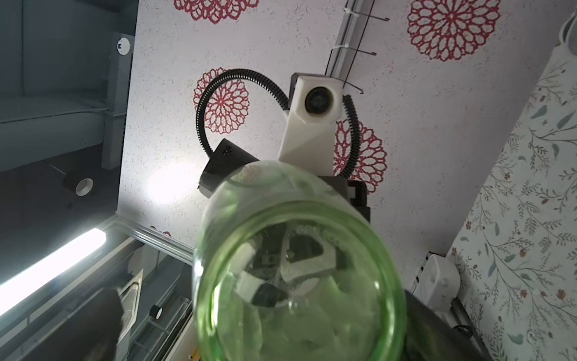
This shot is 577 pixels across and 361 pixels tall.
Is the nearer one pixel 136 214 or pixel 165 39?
pixel 165 39

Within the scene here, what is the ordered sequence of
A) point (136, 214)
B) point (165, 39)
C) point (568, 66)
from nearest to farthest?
point (568, 66)
point (165, 39)
point (136, 214)

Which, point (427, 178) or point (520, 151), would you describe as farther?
point (427, 178)

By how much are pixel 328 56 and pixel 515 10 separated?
37.1cm

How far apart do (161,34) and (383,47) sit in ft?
1.898

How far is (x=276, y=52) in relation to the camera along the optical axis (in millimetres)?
669

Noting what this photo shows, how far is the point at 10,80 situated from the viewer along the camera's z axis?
5.818 ft

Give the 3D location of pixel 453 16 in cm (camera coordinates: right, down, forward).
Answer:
(34.6, -33.0, 60.1)

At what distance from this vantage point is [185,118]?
76.0cm

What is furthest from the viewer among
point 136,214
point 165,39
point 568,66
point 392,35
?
point 136,214

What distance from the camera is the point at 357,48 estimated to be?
618 mm

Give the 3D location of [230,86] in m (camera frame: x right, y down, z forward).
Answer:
(-0.159, -0.239, 0.712)

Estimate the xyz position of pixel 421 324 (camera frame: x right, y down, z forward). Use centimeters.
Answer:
(3.6, 3.6, 8.6)

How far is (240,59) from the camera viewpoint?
0.686m

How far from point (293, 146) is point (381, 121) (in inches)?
20.42

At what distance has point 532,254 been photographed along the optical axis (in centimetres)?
47.1

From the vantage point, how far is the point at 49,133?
1911mm

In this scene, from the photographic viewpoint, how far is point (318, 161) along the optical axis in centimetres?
23.6

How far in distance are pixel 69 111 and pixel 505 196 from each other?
2733mm

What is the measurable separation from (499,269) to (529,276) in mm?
59

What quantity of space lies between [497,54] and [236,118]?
0.598 metres

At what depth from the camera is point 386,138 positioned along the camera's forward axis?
0.696 metres

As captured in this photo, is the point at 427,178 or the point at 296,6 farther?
the point at 427,178
